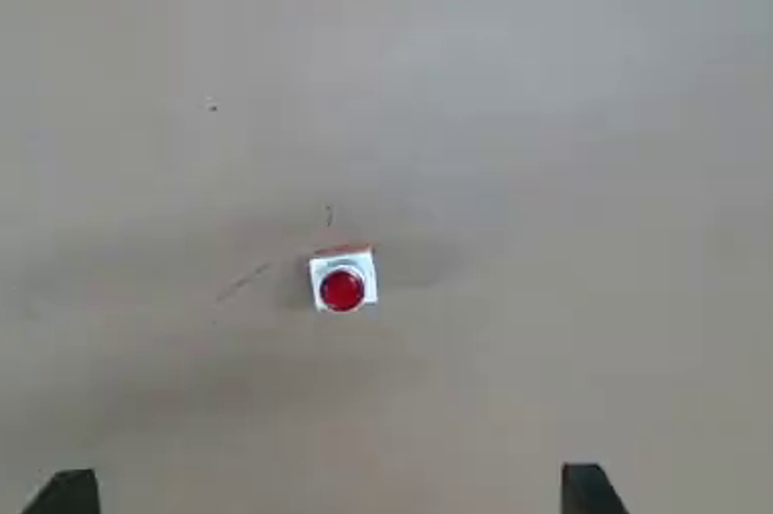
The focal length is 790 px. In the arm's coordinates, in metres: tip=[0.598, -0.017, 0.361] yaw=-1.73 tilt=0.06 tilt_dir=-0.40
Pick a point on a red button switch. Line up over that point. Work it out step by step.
Red button switch: pixel (340, 286)
Spot straight below the gripper: (361, 260)
Error right in the image: about -0.011 m
Error up in the image: about -0.010 m
Image right, in the arm's axes = (cos(yaw), sin(yaw)) = (cos(-1.73), sin(-1.73)) = (-0.159, -0.987)
Image up, in the arm's axes = (-sin(yaw), cos(yaw)) = (0.987, -0.159)
Move = error right * image right + error up * image up = -0.011 * (-0.159, -0.987) + (-0.010) * (0.987, -0.159) = (-0.008, 0.012) m
New position = tip + move = (0.598, -0.017) + (-0.008, 0.012) = (0.590, -0.005) m
Distance to move = sqrt((-0.008)^2 + 0.012^2) = 0.014 m
Lined up to begin with (within 0.02 m)? 0.014 < 0.02, so yes
